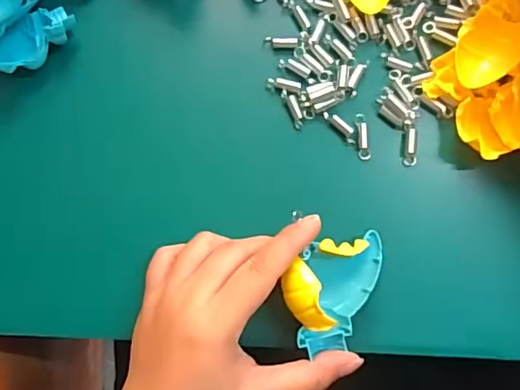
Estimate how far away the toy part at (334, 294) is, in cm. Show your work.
Edge pixels: (329, 238), (329, 350)
Physical size ≈ 6.4 cm
Size in pixels = 350 - 238 = 112 px
Focal length ≈ 540 px
Distance from the camera = focal length * physical size / size in pixels = 540 * 6.4 / 112 = 30.9 cm
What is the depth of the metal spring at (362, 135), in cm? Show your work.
Edge pixels: (360, 116), (363, 160)
Physical size ≈ 2.8 cm
Size in pixels = sqrt((363 - 360)^2 + (160 - 116)^2) = 44 px
Distance from the camera = focal length * physical size / size in pixels = 540 * 2.8 / 44 = 34.4 cm
